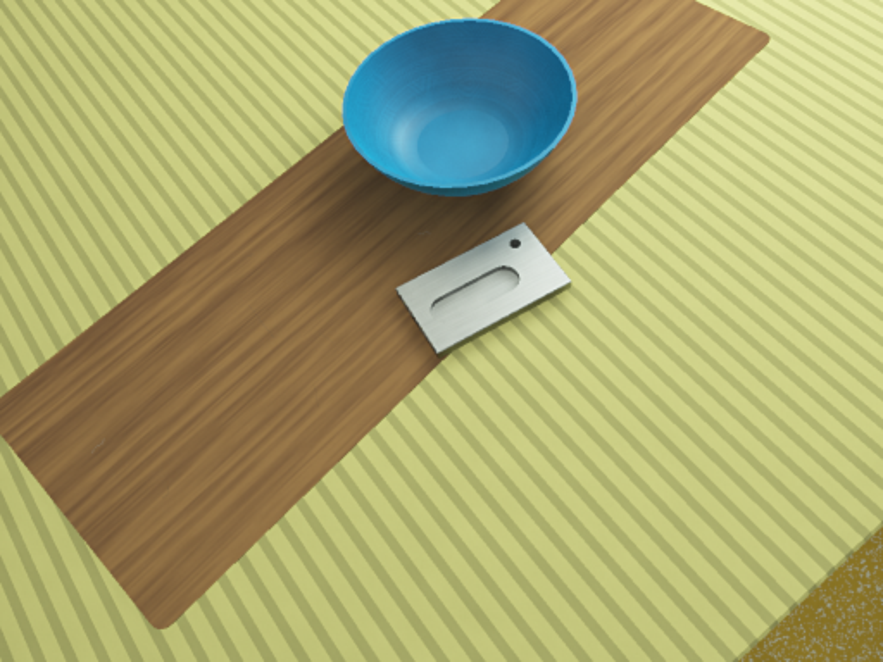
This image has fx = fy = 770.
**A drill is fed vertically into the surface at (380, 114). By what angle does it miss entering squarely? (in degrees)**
49°

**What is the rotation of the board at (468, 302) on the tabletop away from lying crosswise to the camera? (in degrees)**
29°

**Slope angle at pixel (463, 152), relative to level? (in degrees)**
0°

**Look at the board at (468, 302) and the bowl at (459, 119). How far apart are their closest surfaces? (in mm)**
28 millimetres

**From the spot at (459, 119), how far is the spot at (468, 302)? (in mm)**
165 millimetres

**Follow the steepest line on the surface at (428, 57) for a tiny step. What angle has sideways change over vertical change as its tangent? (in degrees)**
34°

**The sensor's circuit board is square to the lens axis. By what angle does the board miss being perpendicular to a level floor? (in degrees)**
60°

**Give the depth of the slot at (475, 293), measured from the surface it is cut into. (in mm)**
5 millimetres

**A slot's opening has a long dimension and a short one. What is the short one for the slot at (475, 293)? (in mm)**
21 millimetres

